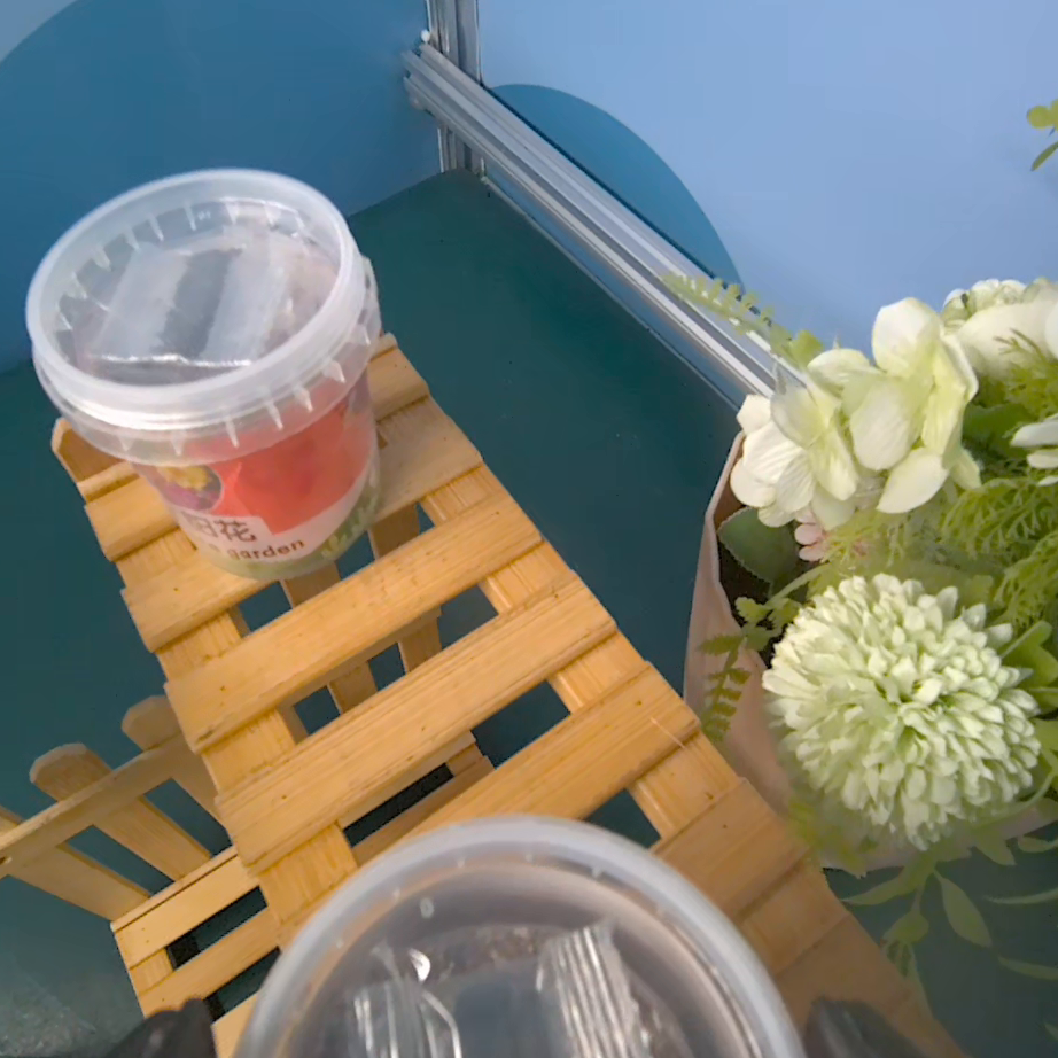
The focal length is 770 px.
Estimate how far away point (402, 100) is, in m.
0.693
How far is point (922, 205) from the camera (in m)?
0.424
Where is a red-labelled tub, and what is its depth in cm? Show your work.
Pixel: (227, 365)
Edges: (135, 467), (352, 233)
Apparent size = sqrt((352 - 135)^2 + (467 - 233)^2) = 319 px
True size: about 6.2 cm
Depth = focal length * true size / apparent size = 770 * 6.2 / 319 = 15.0 cm
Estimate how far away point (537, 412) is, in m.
0.605
